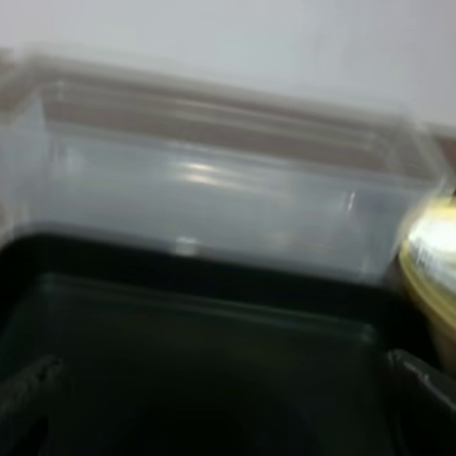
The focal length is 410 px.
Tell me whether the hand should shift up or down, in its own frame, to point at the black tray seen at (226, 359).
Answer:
It's down in the gripper's frame.
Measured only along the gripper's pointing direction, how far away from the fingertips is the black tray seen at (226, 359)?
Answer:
12.4 centimetres more.
